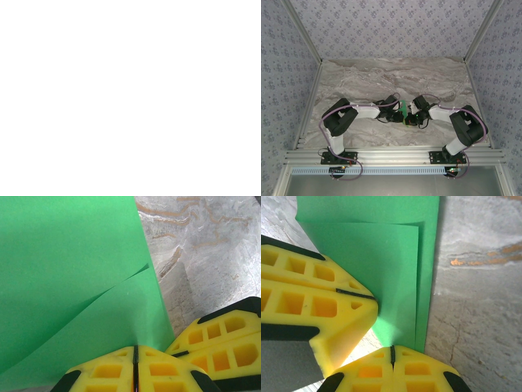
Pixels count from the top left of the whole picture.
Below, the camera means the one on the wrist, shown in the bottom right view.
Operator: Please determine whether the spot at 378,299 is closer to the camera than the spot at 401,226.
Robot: No.
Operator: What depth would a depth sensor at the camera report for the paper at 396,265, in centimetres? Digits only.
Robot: 7.1
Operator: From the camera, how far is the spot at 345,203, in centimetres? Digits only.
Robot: 7.7
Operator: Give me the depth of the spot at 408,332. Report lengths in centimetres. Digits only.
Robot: 8.1
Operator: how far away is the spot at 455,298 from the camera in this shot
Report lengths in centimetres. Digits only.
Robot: 6.2
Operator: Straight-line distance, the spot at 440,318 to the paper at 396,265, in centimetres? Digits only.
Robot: 3.0
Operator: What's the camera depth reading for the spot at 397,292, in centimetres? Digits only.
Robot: 7.6
